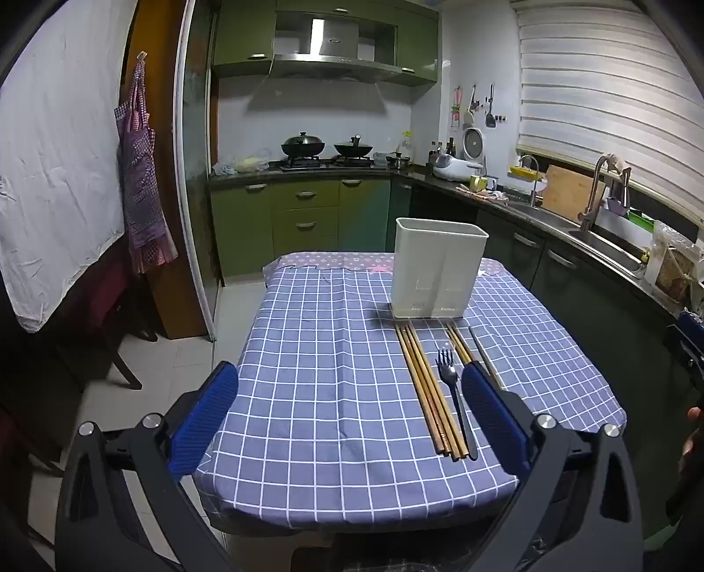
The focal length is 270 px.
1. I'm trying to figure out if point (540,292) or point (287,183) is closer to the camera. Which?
point (540,292)
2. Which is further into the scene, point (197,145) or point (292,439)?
point (197,145)
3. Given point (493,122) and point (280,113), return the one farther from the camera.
point (280,113)
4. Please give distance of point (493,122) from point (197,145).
approx. 6.4 feet
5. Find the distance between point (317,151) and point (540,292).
approx. 5.5 feet
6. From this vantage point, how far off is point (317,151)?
approx. 5.9 feet
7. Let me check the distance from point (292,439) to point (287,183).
approx. 5.5 feet
